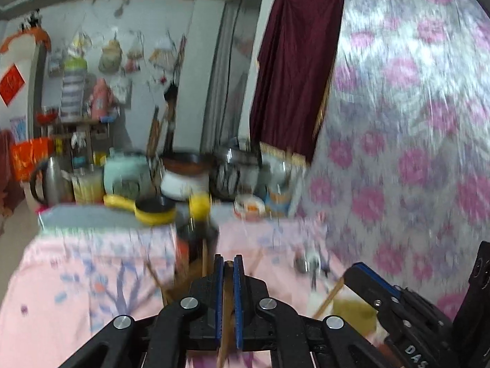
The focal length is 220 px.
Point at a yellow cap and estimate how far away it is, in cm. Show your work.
Position in the image: (199, 203)
Opposite edges: (200, 193), (200, 219)
Apparent size = 219 - 193 = 26 px
Real size ≈ 4.2 cm
Distance = focal length × real size / apparent size = 220 × 4.2 / 26 = 35.5 cm
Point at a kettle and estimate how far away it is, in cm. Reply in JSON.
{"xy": [55, 168], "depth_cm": 68.7}
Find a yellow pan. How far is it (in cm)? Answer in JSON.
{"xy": [152, 211], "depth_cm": 72.1}
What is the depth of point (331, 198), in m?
0.708
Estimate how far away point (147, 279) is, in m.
0.489
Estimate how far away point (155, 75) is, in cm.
189.7
